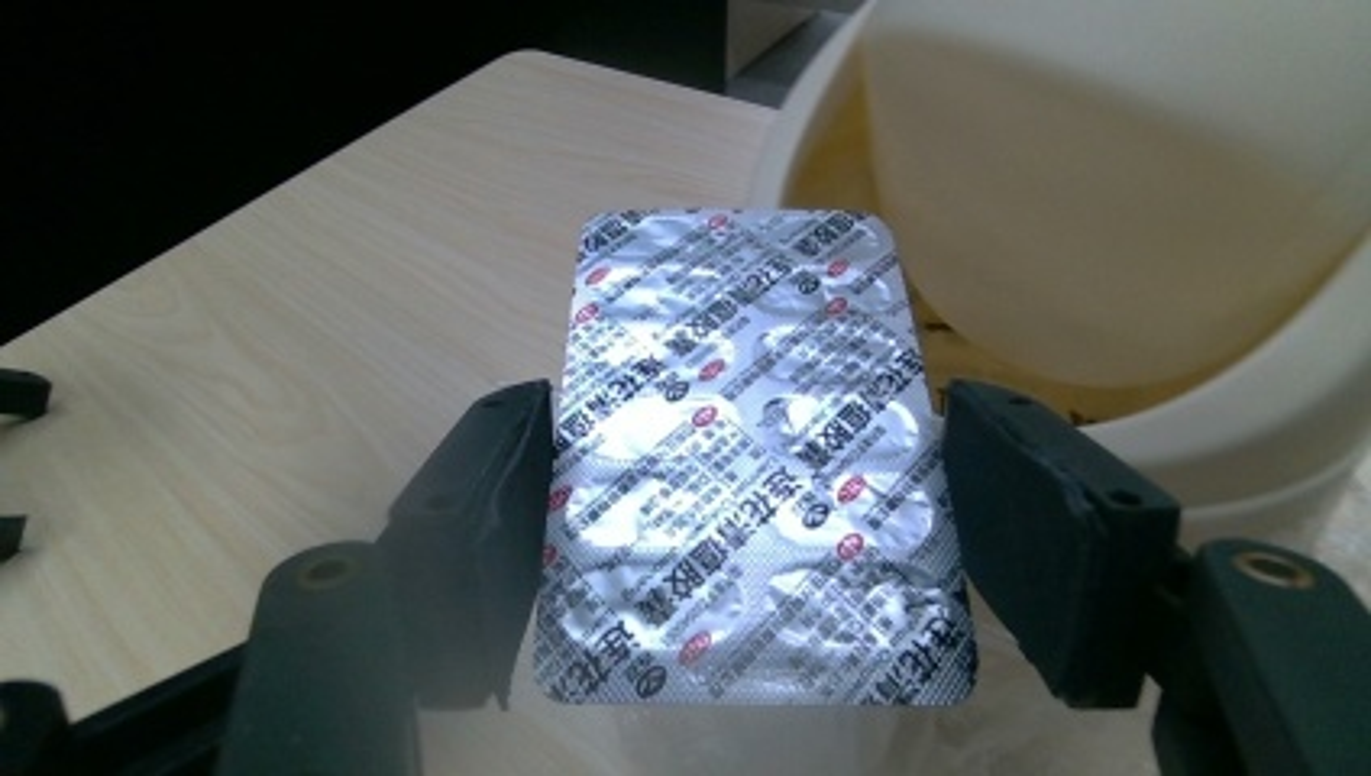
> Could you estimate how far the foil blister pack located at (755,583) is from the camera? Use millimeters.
about 84 millimeters
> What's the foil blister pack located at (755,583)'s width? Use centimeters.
about 5.1 centimeters
